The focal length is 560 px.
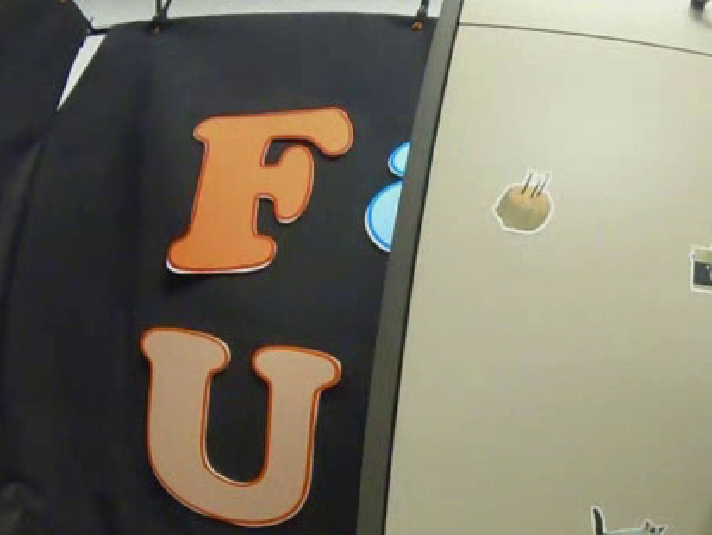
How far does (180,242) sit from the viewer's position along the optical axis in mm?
872

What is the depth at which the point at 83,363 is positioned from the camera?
0.82 m

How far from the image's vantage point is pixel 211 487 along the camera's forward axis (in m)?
0.76

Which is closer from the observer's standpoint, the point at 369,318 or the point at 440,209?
the point at 440,209

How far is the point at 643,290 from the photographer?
0.32 m

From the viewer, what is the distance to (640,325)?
0.31m

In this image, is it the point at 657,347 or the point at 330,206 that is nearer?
the point at 657,347

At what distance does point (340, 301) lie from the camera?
0.80m

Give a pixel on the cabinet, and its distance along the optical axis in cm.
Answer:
(599,396), 30.6 cm

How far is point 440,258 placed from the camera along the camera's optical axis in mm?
356

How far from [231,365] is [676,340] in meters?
0.64

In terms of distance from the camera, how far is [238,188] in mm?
888

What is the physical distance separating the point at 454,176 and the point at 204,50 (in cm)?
88.4

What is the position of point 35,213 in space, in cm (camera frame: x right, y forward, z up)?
(-59.2, 87.9, 11.7)

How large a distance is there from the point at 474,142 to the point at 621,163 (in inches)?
4.19

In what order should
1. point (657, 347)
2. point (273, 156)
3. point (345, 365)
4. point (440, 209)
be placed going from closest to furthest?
point (657, 347), point (440, 209), point (345, 365), point (273, 156)

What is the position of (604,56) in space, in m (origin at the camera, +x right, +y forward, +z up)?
(0.188, 0.382, 0.199)

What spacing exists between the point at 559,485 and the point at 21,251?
93.0 cm
